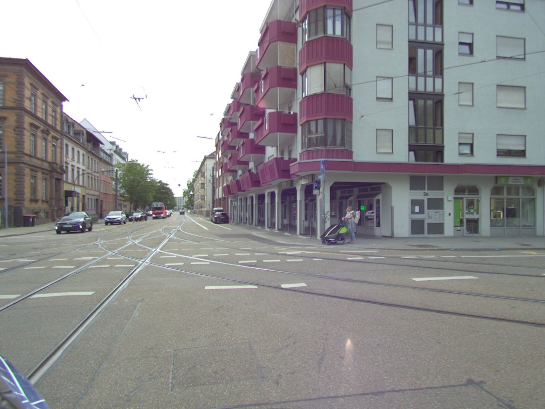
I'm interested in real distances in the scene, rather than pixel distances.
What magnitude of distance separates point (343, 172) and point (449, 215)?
6.47 m

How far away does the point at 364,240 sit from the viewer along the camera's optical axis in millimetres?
15948

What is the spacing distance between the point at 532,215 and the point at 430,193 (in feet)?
22.9

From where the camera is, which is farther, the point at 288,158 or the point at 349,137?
the point at 288,158

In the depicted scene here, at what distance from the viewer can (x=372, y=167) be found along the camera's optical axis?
665 inches

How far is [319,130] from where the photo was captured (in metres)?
17.4

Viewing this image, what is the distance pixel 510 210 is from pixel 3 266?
24.9 meters

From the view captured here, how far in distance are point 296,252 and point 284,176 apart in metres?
9.75

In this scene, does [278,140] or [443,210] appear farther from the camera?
[278,140]

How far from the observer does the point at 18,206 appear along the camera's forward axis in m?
32.3

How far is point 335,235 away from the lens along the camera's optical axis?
14.6 meters

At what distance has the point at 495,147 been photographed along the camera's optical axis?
18975 mm

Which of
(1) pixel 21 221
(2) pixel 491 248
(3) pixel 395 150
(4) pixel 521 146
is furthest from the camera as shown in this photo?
(1) pixel 21 221

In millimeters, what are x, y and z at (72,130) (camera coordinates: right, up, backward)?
(-28565, 10279, -49106)

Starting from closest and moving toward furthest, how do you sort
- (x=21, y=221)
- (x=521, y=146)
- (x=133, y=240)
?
(x=133, y=240), (x=521, y=146), (x=21, y=221)

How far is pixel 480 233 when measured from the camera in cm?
1879

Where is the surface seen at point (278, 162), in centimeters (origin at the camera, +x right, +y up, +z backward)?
(39, 251, -2071)

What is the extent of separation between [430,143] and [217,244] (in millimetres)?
12634

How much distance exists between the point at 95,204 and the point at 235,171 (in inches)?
1390

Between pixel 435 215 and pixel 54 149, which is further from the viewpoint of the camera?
pixel 54 149

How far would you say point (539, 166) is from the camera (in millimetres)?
17953

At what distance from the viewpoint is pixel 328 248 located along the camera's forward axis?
12.8m

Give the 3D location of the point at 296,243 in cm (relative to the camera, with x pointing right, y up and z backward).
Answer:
(111, -172, -1556)
